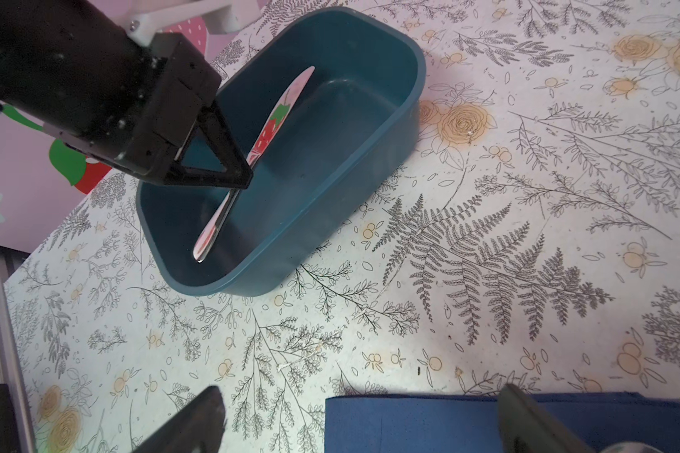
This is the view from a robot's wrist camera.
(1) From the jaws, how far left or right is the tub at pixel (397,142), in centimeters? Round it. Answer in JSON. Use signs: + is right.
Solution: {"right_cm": 3}
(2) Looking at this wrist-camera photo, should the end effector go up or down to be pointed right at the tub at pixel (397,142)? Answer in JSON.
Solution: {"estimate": "up"}
